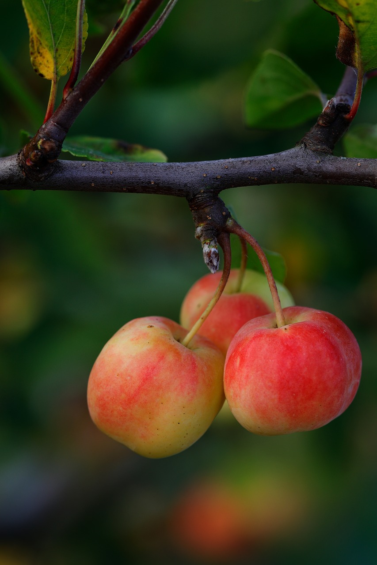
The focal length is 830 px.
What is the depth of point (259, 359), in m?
0.176
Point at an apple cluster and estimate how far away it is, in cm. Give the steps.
Location: (221, 369)
Edges: (88, 391), (357, 346)
Size in pixels = √((357 − 88)² + (391 − 346)²) = 273 px
Actual size ≈ 6.1 cm
Distance from the camera = focal length × actual size ÷ size in pixels = 830 × 6.1 ÷ 273 = 18.5 cm
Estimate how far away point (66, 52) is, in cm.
18.3
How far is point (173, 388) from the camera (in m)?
0.185
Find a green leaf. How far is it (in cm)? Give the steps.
Location: (111, 150)
Edges: (63, 145), (166, 158)
Size in pixels = √((166 − 63)² + (158 − 145)²) = 104 px
Actual size ≈ 2.7 cm
Distance from the camera = focal length × actual size ÷ size in pixels = 830 × 2.7 ÷ 104 = 21.5 cm
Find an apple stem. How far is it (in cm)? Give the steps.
Location: (218, 291)
Edges: (186, 347), (228, 234)
Size in pixels = √((228 − 186)² + (347 − 234)²) = 121 px
Actual size ≈ 2.8 cm
Distance from the camera = focal length × actual size ÷ size in pixels = 830 × 2.8 ÷ 121 = 19.2 cm
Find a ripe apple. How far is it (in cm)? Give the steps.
Location: (155, 387)
Edges: (108, 435), (204, 338)
Size in pixels = √((204 − 108)² + (435 − 338)²) = 136 px
Actual size ≈ 3.1 cm
Distance from the camera = focal length × actual size ÷ size in pixels = 830 × 3.1 ÷ 136 = 18.9 cm
